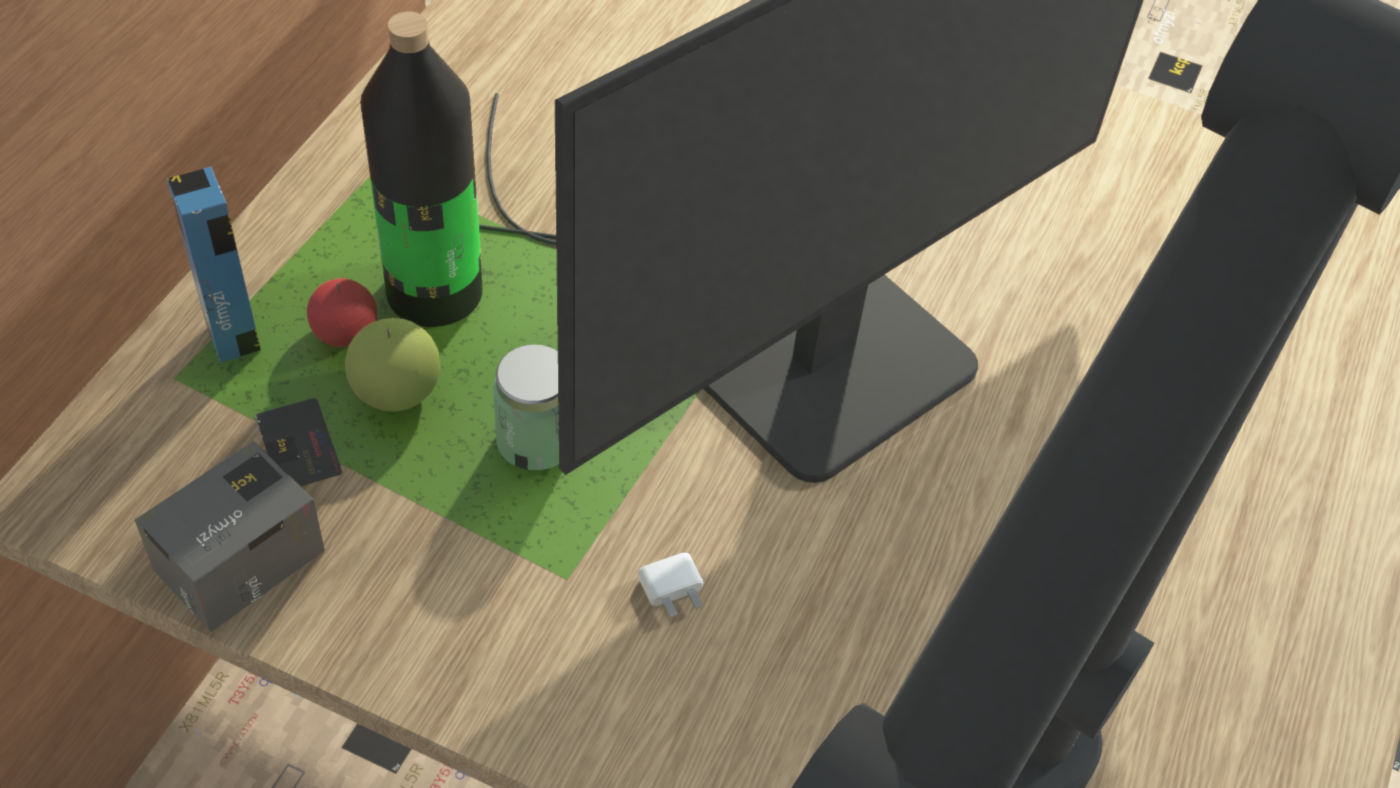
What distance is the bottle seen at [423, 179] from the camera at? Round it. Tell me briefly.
Somewhere near 136 cm.
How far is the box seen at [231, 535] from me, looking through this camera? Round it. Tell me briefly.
Estimated at 127 cm.
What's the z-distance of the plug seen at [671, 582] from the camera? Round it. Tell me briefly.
Looks like 134 cm.
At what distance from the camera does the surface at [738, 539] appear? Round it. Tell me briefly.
It's 139 cm away.
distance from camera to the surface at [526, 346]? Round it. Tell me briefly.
Around 138 cm.
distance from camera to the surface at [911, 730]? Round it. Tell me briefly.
It's about 70 cm away.
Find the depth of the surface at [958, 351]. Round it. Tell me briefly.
The surface at [958, 351] sits about 151 cm away.
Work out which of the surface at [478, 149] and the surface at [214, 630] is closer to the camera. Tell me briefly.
The surface at [214, 630] is closer to the camera.
